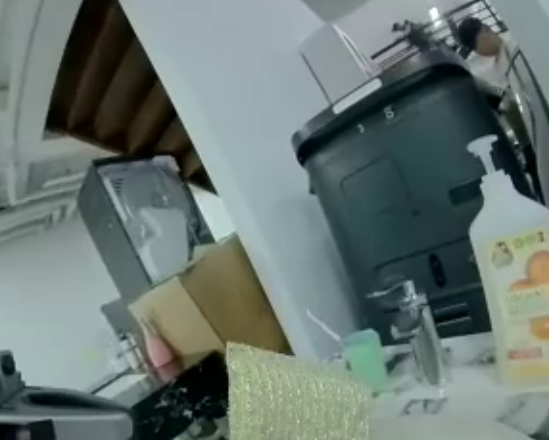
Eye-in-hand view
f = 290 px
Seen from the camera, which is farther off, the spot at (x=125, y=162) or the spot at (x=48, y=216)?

The spot at (x=48, y=216)

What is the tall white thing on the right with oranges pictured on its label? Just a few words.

A pump bottle, probably soap

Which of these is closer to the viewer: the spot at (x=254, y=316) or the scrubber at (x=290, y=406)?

The scrubber at (x=290, y=406)

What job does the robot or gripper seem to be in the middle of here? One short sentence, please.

It seems to be cleaning around a sink with a scrubbing pad.

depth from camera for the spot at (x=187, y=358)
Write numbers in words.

Eighty-nine centimetres

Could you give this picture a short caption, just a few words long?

Tilted view of a cluttered sink area

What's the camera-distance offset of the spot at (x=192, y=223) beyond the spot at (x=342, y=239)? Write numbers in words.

Ninety-eight centimetres

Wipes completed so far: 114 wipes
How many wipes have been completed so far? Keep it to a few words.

114 wipes

